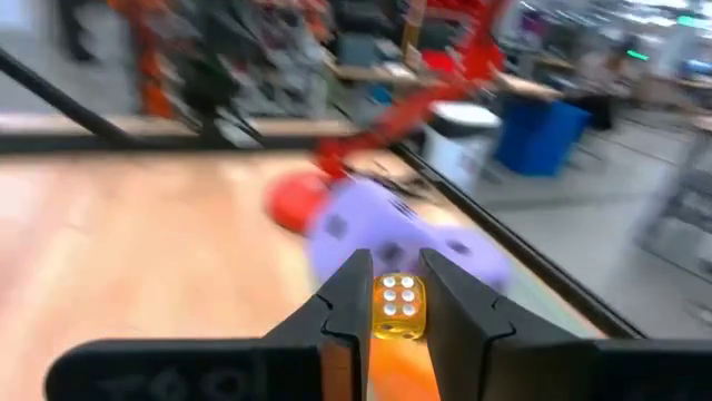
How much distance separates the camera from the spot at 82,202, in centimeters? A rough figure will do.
45cm
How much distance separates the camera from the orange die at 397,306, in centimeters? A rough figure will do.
9cm
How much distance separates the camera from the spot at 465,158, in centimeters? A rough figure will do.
221cm
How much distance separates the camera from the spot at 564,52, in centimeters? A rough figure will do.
399cm
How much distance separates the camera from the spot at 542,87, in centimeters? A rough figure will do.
270cm
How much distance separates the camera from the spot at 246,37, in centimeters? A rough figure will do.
43cm
